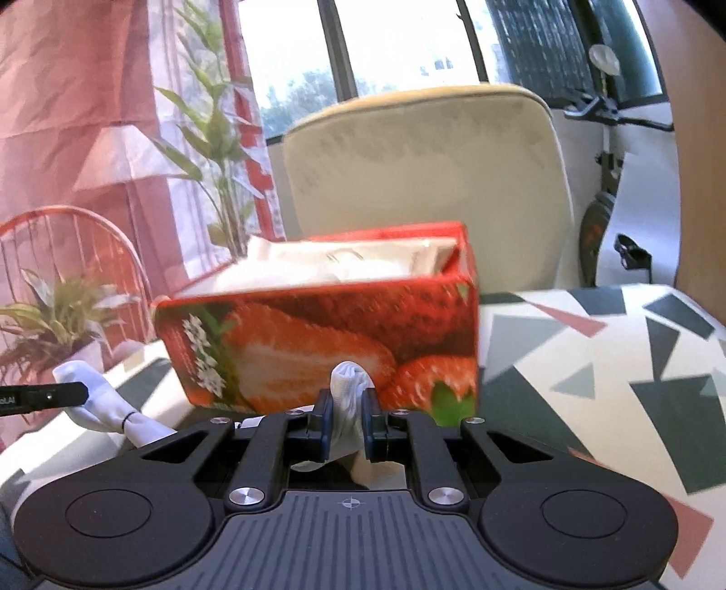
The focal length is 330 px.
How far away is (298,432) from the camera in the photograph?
9.4 centimetres

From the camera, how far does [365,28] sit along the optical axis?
1.360 m

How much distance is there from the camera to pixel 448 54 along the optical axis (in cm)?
134.1

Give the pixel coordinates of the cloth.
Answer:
(347,379)

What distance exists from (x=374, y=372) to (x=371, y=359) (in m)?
0.012

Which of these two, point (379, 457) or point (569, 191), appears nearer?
point (379, 457)

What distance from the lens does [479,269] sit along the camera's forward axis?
19.90 inches

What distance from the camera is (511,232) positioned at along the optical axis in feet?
1.502

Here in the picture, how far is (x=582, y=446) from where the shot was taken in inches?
7.79

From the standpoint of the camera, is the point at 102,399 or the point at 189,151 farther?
the point at 189,151

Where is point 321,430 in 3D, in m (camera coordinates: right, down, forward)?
(-0.007, 0.033, 0.097)

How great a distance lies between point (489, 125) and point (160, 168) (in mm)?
627

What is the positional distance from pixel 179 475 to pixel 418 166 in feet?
1.483

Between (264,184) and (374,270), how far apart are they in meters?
0.673

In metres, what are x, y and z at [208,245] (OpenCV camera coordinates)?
(-0.325, -0.170, 0.738)

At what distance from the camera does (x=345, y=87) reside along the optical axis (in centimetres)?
153.6

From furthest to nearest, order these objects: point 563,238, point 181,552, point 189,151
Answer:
point 189,151
point 563,238
point 181,552

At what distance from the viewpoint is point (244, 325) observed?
0.903 feet

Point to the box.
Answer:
(318, 336)
